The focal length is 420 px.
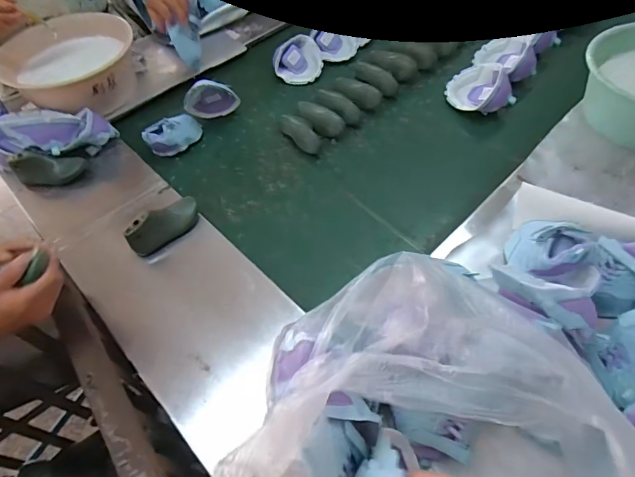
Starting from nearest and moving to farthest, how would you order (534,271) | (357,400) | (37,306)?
1. (357,400)
2. (37,306)
3. (534,271)

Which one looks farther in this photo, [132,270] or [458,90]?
[458,90]

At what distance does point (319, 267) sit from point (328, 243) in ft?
0.174

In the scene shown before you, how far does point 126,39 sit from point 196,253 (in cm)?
64.5

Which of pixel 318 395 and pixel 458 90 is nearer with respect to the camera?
pixel 318 395

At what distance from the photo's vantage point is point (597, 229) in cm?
67.0

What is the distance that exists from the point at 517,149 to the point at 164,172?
2.470ft

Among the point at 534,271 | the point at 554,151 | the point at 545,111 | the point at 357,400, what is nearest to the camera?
the point at 357,400

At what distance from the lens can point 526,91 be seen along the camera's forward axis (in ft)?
3.303

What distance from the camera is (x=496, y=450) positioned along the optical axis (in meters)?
0.544

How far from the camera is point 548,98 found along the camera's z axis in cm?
97.7

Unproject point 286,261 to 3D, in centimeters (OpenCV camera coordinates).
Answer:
(-5.8, 4.2, 78.3)

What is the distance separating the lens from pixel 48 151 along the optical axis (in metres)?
0.860

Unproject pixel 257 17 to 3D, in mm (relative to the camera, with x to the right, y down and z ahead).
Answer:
(-179, -658, 1243)

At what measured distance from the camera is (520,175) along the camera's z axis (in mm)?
822

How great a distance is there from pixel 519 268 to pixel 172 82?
961 millimetres

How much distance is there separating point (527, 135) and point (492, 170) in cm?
14.0

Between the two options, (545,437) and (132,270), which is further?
(132,270)

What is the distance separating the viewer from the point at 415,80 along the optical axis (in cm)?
106.0

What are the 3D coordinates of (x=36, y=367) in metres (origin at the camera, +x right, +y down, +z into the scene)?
(-0.546, 0.250, 0.808)

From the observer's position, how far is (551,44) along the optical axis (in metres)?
1.085

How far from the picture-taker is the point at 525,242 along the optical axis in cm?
66.0

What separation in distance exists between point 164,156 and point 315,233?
40.7cm
